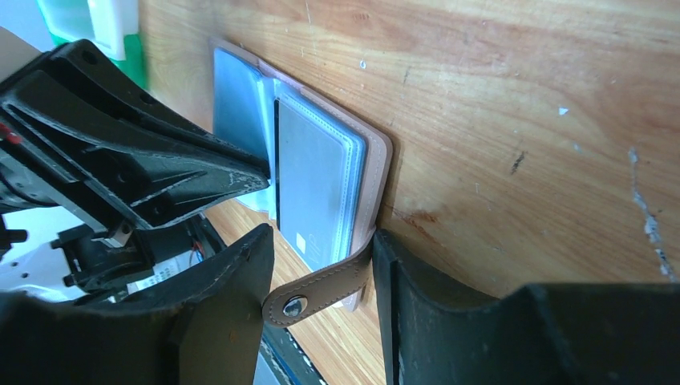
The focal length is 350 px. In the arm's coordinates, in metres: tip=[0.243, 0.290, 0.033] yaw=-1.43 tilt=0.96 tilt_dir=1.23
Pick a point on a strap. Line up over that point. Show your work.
Strap: at (321, 284)
Going straight down, the gripper lands at: (345, 222)
Error right in the picture: about 0.020 m, ignoring height (the point only appears left of the landing spot because of the viewpoint)
Error up in the picture: about -0.006 m
Picture right, in the arm's axes = (cos(yaw), sin(yaw)) = (cos(-1.43), sin(-1.43)) = (0.140, -0.990)
Picture up, in the arm's axes = (-sin(yaw), cos(yaw)) = (0.990, 0.140)
Move = error right * picture right + error up * picture up = 0.020 * (0.140, -0.990) + (-0.006) * (0.990, 0.140) = (-0.003, -0.021) m
Target = tip + move = (0.243, 0.290) + (-0.003, -0.021) = (0.240, 0.269) m
Distance to move = sqrt((-0.003)^2 + (-0.021)^2) = 0.021 m
Lined up before moving (within 0.02 m)? 0.021 >= 0.02, so no
